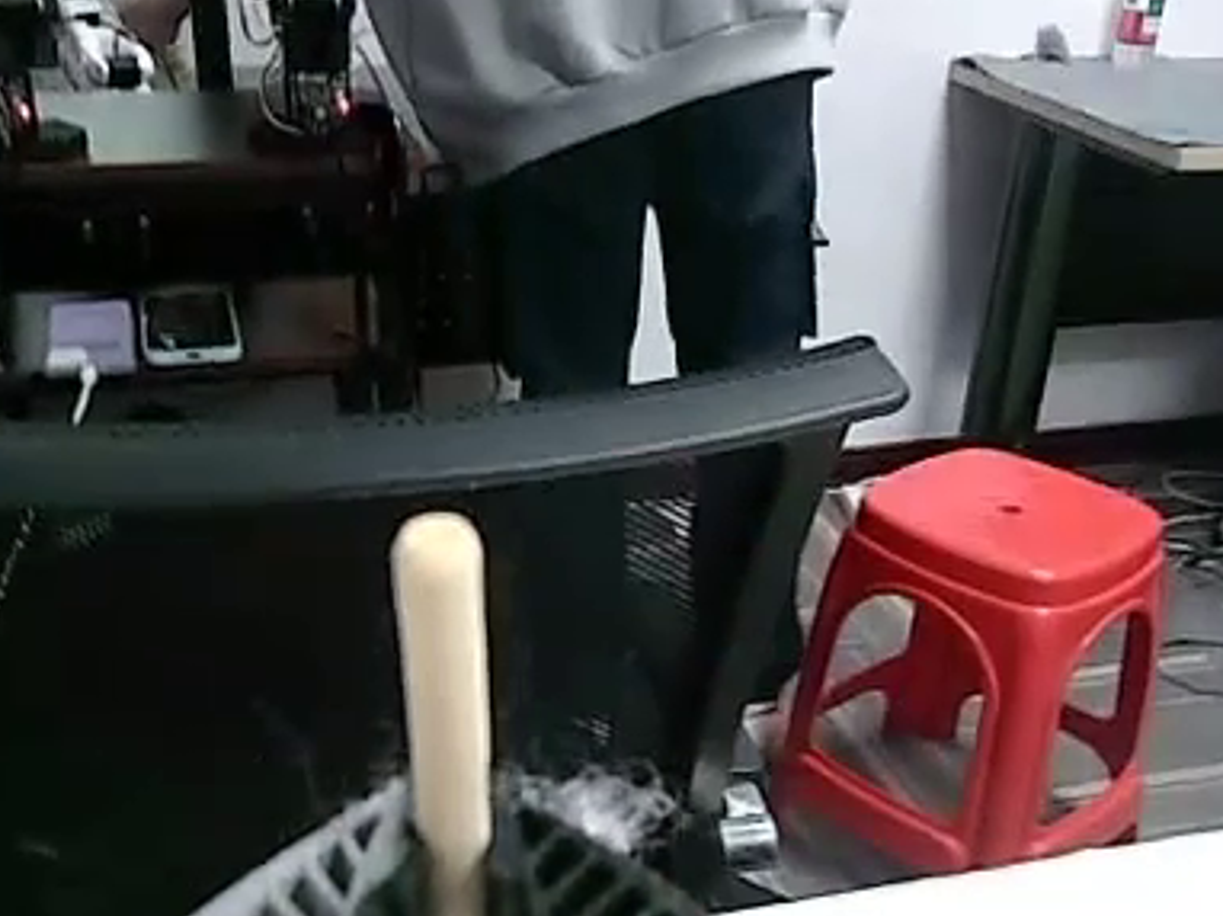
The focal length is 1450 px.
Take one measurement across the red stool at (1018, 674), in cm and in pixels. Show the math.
True size ≈ 36.3 cm
Endpoints: (814, 626), (1144, 704)
Apparent size = √((1144 - 814)² + (704 - 626)²) = 339 px
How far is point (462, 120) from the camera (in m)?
1.211
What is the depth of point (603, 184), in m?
1.239
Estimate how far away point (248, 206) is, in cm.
117.4
